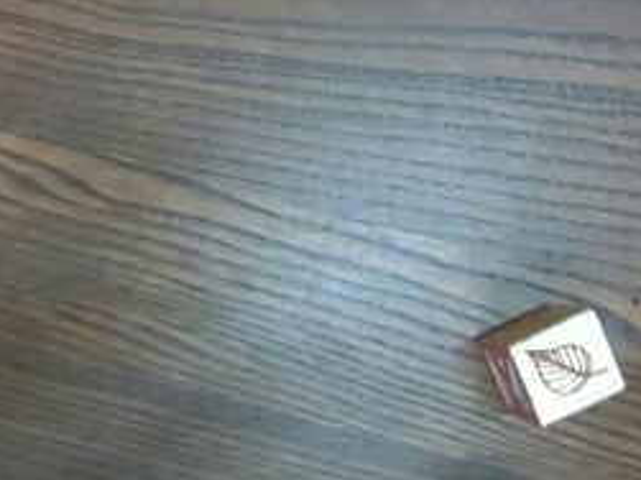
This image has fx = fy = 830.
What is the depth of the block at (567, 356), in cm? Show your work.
Actual size ≈ 3.7 cm
Edge pixels: (499, 386), (607, 339)
Size in the image = √((607 - 499)² + (386 - 339)²) = 118 px
Distance from the camera = focal length × actual size / size in the image = 830 × 3.7 / 118 = 26.0 cm
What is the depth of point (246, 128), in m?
0.29
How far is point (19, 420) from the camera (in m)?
0.30
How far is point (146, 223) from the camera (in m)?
0.29
